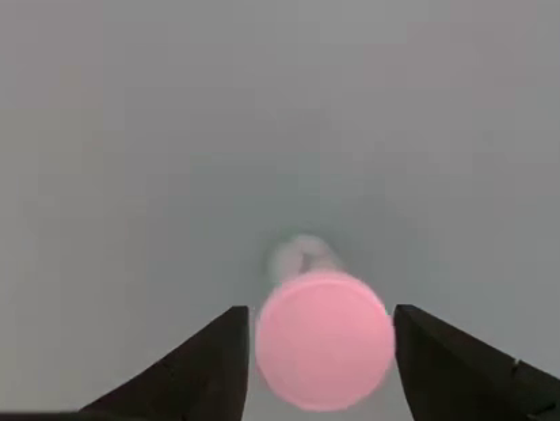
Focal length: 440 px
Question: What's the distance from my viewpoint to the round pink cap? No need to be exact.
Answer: 0.08 m

